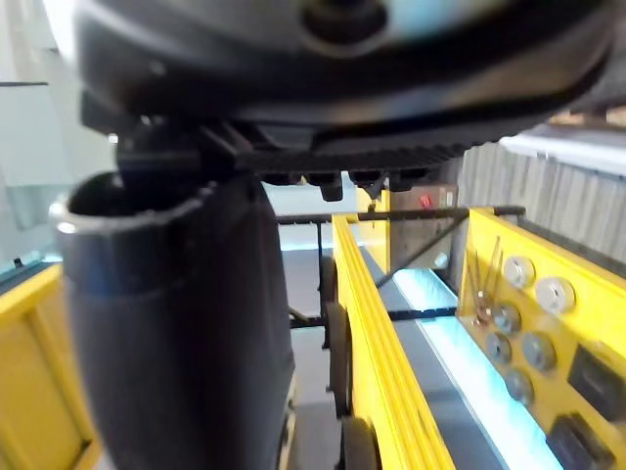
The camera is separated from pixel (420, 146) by 6.4 cm.
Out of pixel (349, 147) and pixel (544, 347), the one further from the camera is pixel (544, 347).
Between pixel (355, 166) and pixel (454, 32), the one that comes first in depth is pixel (454, 32).
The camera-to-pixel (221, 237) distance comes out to 5.4 cm.
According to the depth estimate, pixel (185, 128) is 5.3 cm from the camera.
